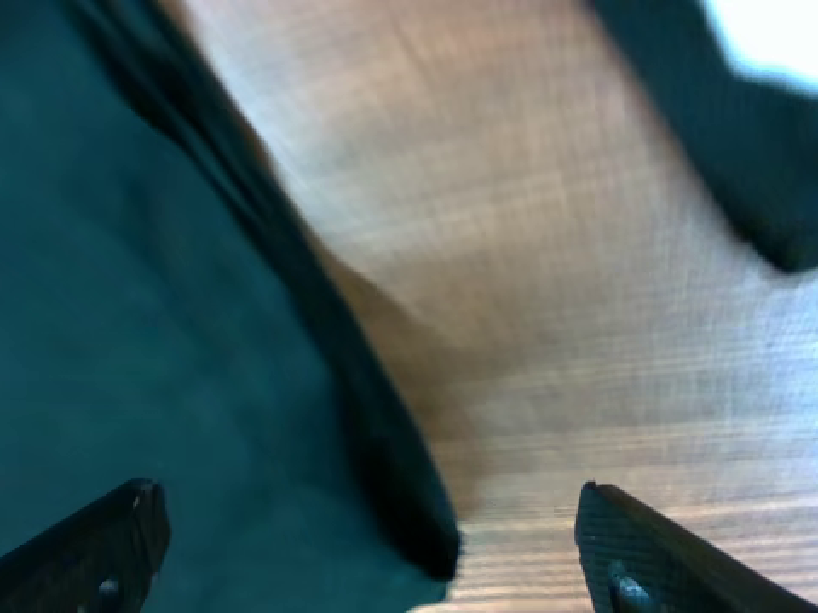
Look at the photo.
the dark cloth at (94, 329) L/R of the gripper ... left
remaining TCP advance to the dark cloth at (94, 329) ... 77 millimetres
